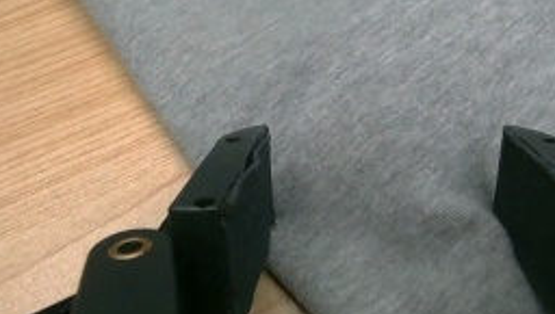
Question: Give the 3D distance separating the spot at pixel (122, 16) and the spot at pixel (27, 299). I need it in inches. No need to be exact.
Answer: About 3 in.

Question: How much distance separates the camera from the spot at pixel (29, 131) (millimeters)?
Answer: About 130 mm.

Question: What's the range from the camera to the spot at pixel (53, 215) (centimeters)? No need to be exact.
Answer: About 12 cm.

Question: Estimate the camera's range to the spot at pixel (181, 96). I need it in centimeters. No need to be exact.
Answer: About 11 cm.

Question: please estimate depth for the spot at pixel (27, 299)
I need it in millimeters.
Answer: About 108 mm.

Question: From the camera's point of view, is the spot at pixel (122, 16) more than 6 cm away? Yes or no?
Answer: Yes.

